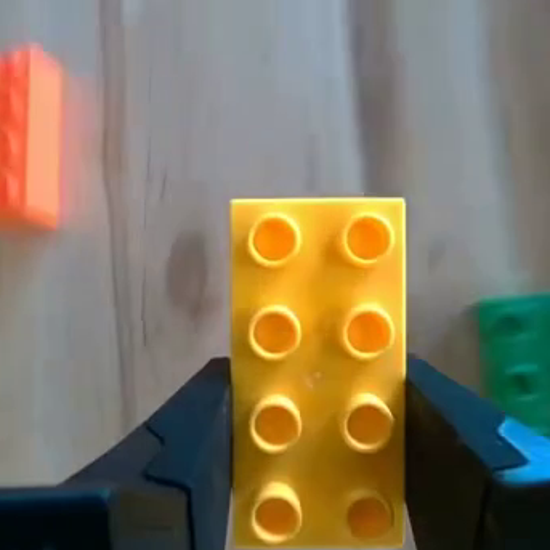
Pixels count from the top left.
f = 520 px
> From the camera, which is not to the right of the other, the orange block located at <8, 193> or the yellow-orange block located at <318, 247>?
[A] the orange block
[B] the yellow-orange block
[A]
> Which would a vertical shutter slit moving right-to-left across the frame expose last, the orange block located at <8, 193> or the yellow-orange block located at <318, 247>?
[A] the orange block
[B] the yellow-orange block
[A]
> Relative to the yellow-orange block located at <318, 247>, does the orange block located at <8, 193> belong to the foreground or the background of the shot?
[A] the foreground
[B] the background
[B]
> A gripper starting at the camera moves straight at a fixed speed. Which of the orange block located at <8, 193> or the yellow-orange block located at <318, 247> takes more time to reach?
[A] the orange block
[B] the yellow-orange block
[A]
